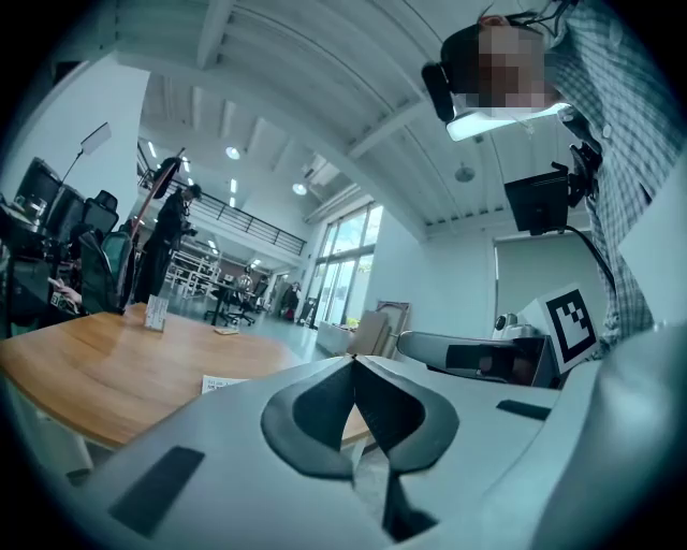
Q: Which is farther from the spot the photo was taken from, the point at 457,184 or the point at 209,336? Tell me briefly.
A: I think the point at 457,184.
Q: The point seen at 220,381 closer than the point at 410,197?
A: Yes.
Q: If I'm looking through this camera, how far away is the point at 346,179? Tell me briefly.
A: 4.84 m, roughly.
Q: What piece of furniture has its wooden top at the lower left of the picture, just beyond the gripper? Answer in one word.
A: Table
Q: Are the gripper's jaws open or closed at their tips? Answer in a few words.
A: Closed, with tips touching
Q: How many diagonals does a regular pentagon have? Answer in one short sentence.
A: A regular pentagon has five diagonals.
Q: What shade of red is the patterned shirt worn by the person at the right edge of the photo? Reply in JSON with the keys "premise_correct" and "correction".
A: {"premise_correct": false, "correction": "The shirt is not red; it is a checked shirt in bluish-grey and white tones."}
